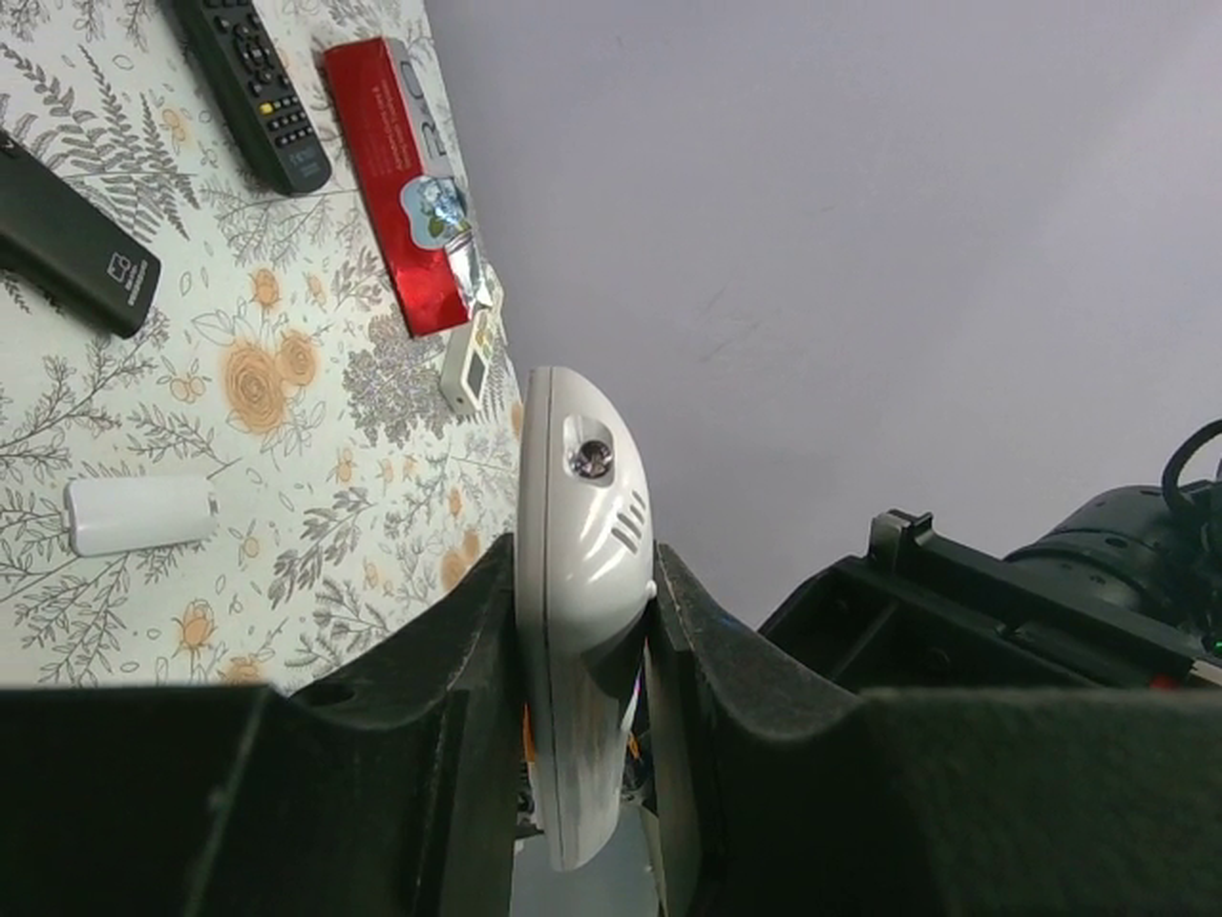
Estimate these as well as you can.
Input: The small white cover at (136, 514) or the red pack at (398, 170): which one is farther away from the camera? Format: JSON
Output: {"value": "red pack"}
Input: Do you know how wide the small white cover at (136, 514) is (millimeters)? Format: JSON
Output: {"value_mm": 28}
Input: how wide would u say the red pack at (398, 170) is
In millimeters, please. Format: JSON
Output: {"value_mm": 62}
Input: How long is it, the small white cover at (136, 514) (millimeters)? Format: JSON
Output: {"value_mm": 56}
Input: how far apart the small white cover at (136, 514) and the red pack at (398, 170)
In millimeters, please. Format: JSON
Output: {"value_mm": 294}
